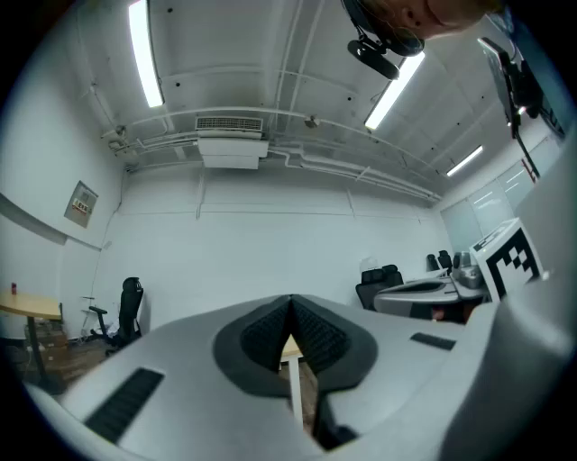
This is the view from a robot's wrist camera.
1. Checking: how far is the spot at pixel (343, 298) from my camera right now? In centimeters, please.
approx. 168.2 centimeters
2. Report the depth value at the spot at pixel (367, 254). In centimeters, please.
approx. 201.3 centimeters
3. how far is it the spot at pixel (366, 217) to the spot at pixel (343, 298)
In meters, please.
approx. 1.473 meters
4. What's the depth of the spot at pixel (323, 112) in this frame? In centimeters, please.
approx. 166.3 centimeters
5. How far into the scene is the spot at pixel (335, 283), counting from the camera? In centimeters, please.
approx. 173.2 centimeters
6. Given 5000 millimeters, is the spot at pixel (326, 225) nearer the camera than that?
yes
